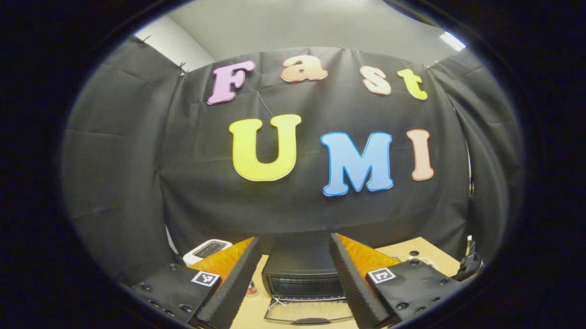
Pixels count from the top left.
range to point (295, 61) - 69 centimeters
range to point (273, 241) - 64 centimeters
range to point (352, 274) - 7 centimeters
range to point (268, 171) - 66 centimeters
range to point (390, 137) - 63 centimeters
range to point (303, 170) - 64 centimeters
